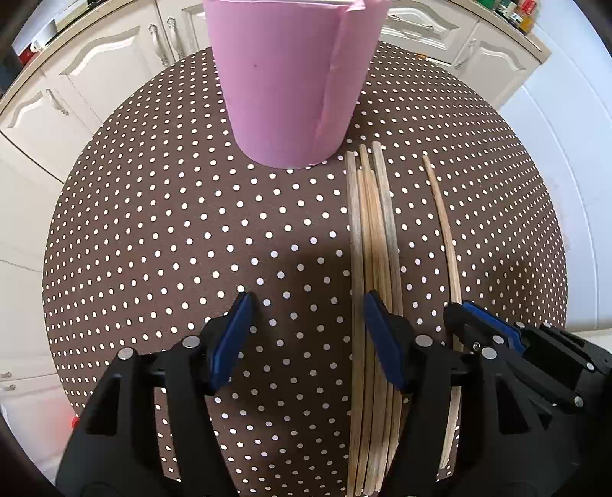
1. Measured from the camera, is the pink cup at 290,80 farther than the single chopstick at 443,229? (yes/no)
no
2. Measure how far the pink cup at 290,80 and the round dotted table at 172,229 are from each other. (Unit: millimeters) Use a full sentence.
Going straight from the pink cup at 290,80 to the round dotted table at 172,229 covers 105 mm.
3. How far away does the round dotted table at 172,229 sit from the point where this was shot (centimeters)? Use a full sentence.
The estimated depth of the round dotted table at 172,229 from the camera is 12.6 cm.
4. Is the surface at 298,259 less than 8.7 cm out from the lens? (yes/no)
no
